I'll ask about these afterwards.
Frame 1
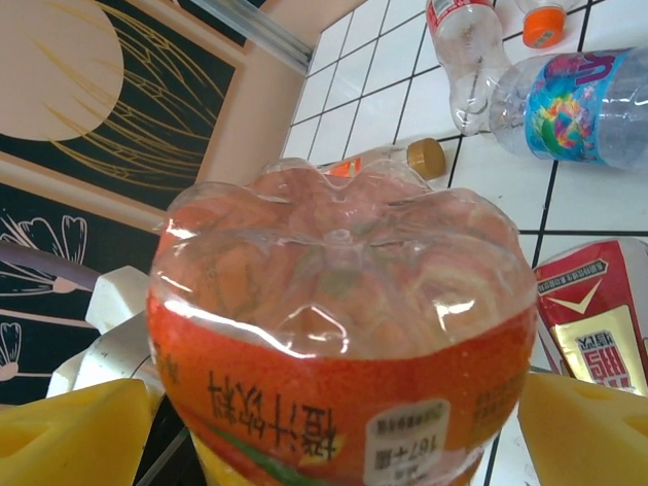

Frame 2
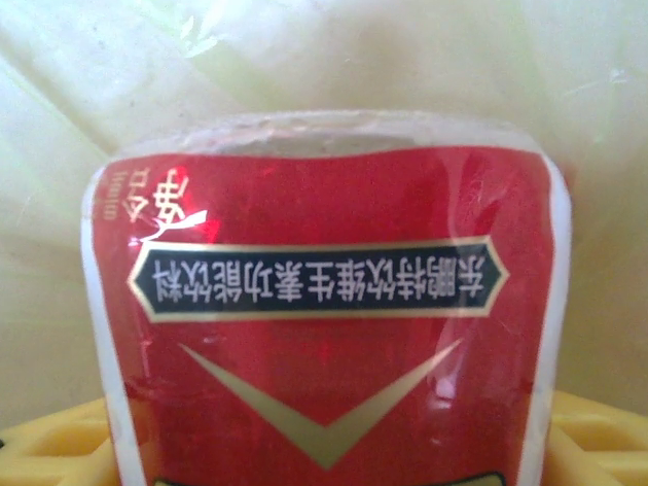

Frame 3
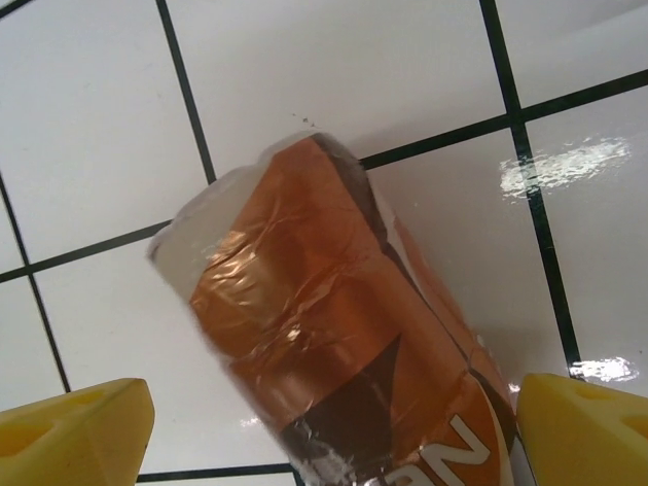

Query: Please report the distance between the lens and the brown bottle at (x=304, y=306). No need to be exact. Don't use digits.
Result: Seven centimetres
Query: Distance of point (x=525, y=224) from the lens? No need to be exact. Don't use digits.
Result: Twelve centimetres
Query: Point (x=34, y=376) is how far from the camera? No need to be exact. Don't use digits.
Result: Eighteen centimetres
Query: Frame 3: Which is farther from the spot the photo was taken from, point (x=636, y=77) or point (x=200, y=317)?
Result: Point (x=636, y=77)
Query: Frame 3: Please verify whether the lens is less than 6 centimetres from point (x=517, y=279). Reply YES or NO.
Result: NO
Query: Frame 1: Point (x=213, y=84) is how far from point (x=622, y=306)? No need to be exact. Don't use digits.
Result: Seventy-four centimetres
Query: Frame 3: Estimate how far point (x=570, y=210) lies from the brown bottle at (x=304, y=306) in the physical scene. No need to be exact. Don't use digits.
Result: Nine centimetres
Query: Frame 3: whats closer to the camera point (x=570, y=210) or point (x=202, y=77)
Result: Point (x=570, y=210)
